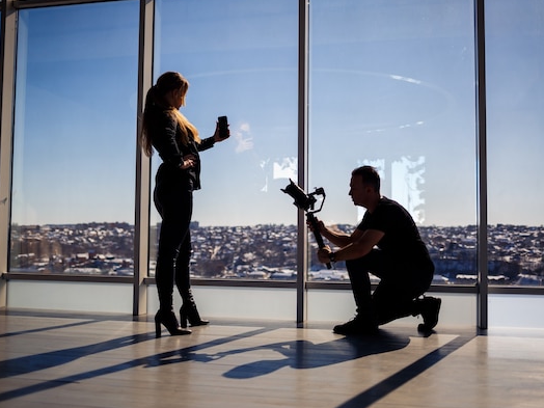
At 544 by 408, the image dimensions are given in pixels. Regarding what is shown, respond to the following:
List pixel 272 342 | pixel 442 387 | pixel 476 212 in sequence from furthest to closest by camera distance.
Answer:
pixel 476 212
pixel 272 342
pixel 442 387

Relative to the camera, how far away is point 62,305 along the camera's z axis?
15.0ft

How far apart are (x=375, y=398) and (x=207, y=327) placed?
1.77 m

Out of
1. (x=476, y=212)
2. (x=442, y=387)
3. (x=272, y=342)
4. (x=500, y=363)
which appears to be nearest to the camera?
(x=442, y=387)

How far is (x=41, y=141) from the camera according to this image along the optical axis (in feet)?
15.7

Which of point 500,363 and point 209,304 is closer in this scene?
point 500,363

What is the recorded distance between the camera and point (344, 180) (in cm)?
416

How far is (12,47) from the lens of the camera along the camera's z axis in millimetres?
4820

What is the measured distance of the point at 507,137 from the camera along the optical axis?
3965mm

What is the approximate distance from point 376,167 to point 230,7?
5.05ft

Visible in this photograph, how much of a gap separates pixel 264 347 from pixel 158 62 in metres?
2.41

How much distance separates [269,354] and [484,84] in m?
2.23

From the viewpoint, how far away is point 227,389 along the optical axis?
2162mm

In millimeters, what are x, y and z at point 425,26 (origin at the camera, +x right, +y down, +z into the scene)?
(989, -1147, 4117)

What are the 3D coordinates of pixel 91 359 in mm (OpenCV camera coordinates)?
(-755, 653, 2672)

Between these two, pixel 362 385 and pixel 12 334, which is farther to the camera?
pixel 12 334

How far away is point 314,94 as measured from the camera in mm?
4238

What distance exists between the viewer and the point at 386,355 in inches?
111

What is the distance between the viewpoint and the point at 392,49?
13.7 feet

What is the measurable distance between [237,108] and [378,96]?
38.0 inches

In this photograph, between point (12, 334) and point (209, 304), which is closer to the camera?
point (12, 334)

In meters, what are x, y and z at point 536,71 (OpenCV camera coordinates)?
(1.64, -0.83, 3.96)

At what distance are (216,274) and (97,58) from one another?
1.83m
